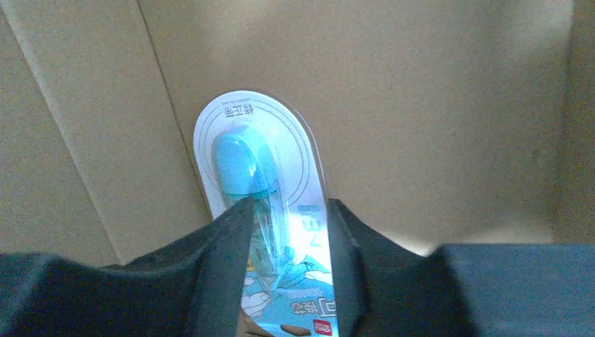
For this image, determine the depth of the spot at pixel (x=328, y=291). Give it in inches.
6.9
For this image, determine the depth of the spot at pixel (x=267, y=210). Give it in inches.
6.3
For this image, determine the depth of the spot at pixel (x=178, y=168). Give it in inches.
6.9
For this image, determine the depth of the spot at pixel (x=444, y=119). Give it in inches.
5.6
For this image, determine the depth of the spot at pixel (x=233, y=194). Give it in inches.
6.0
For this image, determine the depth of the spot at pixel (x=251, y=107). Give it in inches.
6.3
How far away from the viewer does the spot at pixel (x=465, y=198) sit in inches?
5.9
